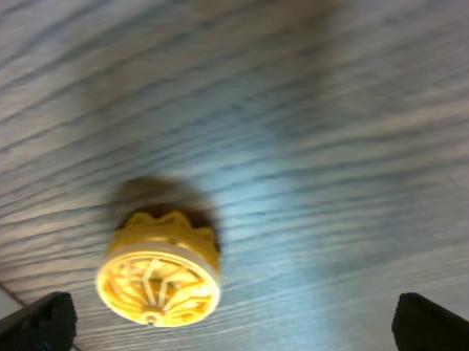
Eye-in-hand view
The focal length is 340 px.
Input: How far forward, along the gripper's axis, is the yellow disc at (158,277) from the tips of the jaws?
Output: 3 centimeters.
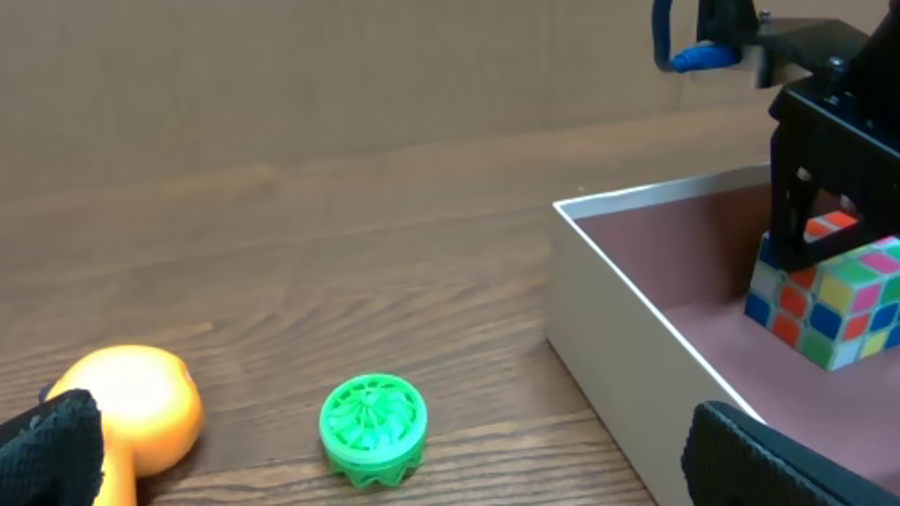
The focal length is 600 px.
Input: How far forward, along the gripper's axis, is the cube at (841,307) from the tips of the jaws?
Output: 17 centimeters.
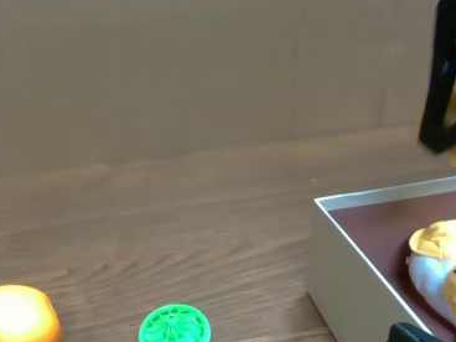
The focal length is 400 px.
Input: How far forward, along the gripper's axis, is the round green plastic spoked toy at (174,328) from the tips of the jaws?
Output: 14 centimeters.
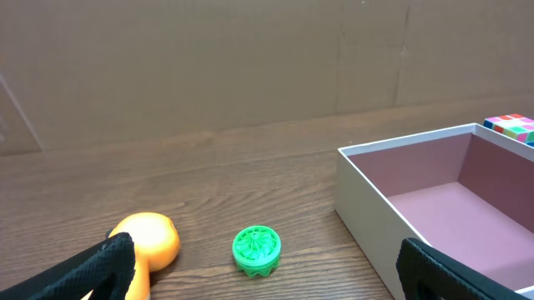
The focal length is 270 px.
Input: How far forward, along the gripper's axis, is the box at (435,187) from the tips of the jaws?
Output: 24 centimeters.
